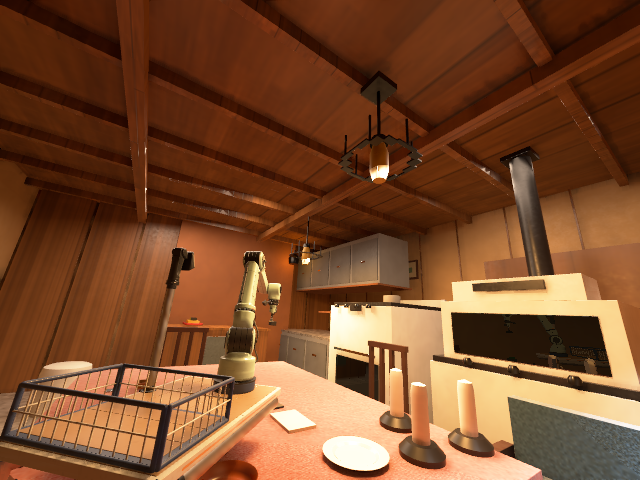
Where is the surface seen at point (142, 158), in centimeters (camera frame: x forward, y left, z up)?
(268.4, 188.6, 86.6)

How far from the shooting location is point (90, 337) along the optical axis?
408.8 centimetres

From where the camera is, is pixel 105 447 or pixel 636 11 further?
pixel 636 11

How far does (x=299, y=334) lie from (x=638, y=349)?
423.4cm

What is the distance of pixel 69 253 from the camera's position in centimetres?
415.2

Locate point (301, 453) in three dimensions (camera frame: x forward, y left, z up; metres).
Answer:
(0.988, 0.072, -0.836)

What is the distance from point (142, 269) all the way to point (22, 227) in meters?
1.713

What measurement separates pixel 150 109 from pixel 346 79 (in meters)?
1.812

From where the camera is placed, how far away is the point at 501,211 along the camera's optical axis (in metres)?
3.802

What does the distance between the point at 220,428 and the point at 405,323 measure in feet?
8.969

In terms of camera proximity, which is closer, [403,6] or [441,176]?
[403,6]

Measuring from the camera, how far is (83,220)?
433.4 centimetres

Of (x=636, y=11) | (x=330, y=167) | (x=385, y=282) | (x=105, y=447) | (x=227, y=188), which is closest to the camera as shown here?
(x=105, y=447)

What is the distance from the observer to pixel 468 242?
4.116 m

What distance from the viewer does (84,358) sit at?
400.1 centimetres

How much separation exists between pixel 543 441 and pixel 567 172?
9.452ft

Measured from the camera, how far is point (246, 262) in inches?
51.71

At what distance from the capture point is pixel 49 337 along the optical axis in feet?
12.595

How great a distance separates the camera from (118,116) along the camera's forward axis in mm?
2365

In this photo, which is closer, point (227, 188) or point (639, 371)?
point (639, 371)

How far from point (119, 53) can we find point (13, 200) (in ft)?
11.604

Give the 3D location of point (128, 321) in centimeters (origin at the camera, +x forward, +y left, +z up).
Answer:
(439.2, 333.0, -141.7)

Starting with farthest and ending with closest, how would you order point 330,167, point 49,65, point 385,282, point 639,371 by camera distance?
point 385,282 > point 330,167 > point 49,65 > point 639,371
